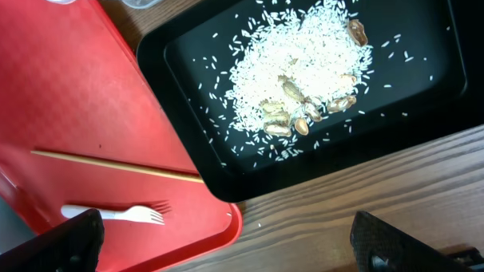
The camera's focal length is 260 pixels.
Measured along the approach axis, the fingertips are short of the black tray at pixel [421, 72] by 163 mm.
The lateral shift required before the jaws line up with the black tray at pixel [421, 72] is 176 mm right.
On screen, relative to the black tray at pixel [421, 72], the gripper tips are lower.
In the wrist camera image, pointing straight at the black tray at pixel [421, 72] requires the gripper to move up.
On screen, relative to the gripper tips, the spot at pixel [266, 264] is lower.
